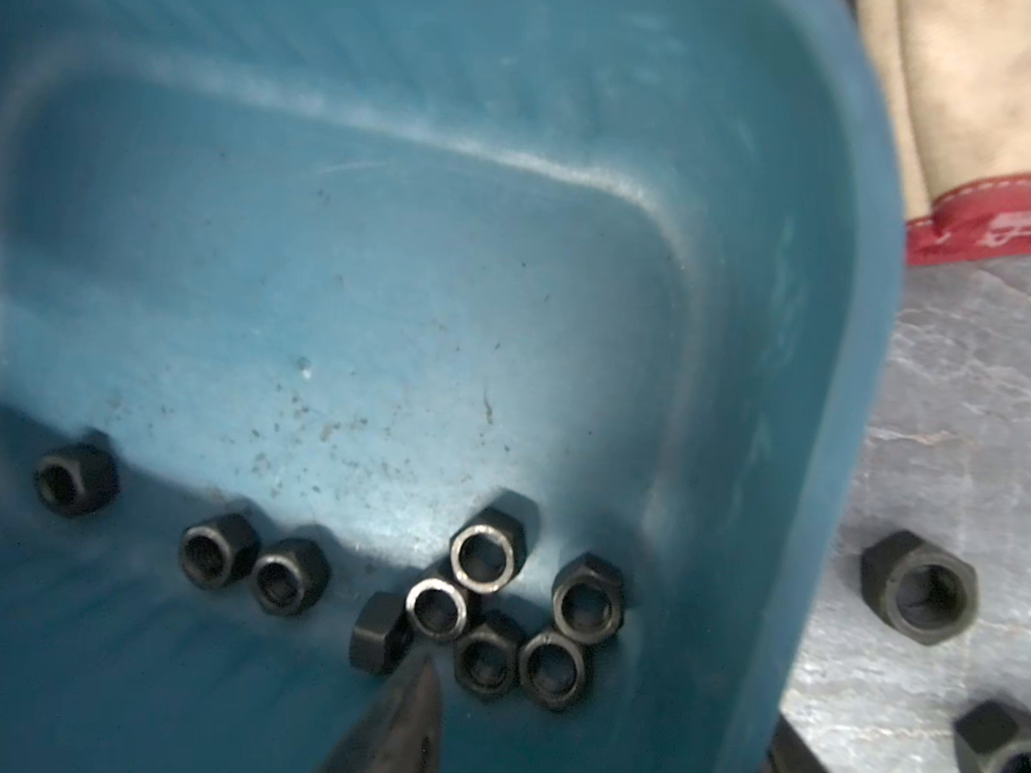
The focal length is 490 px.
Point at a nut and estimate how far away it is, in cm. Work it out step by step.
Position in the image: (916, 581)
Opposite edges: (893, 628), (942, 548)
Size in pixels = √((942 − 893)² + (628 − 548)²) = 94 px
Actual size ≈ 2.1 cm
Depth = focal length × actual size / size in pixels = 490 × 2.1 / 94 = 10.9 cm
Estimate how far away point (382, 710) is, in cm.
7.8
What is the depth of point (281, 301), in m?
0.13
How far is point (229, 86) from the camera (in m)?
0.13
